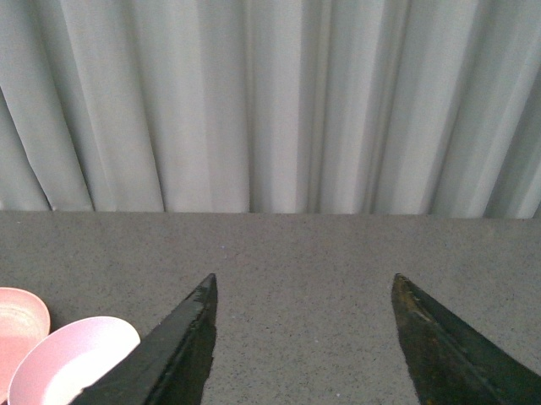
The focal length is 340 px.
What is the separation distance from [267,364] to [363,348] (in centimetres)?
12.1

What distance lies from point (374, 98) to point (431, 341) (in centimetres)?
58.7

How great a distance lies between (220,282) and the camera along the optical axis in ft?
1.704

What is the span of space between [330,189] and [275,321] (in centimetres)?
34.3

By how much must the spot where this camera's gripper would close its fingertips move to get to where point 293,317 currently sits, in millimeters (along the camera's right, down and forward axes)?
(23, 130, 361)

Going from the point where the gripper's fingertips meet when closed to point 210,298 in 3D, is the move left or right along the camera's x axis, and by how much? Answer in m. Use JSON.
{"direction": "left", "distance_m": 0.023}

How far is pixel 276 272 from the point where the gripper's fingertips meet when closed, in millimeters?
446

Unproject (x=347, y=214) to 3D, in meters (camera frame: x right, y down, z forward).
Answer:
(0.157, 0.017, 0.696)

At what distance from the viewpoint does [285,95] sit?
59.2 centimetres

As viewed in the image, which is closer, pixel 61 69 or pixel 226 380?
pixel 226 380

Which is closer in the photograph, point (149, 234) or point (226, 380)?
point (226, 380)

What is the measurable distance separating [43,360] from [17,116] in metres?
0.411

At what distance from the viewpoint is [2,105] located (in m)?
0.564

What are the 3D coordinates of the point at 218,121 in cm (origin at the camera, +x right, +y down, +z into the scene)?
(-9.3, -15.1, 60.0)

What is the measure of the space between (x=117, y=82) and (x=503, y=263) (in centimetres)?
71.1

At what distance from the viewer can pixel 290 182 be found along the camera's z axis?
678mm

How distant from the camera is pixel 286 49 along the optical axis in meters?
0.552

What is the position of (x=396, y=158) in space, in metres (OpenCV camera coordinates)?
(0.257, -0.099, 0.685)

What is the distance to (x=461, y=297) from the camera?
49.8cm

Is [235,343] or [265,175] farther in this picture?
[265,175]

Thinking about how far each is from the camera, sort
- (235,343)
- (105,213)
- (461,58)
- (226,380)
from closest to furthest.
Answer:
(226,380)
(235,343)
(461,58)
(105,213)

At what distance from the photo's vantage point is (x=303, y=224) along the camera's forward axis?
0.661m

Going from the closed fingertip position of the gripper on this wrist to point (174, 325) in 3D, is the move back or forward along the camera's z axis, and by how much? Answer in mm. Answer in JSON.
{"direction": "back", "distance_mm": 25}

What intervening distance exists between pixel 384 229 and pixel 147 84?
0.508 m

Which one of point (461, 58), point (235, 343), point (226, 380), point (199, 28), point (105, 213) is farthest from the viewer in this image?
point (105, 213)

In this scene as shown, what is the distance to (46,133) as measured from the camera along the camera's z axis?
1.904 ft

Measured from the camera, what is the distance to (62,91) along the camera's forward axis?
576 mm
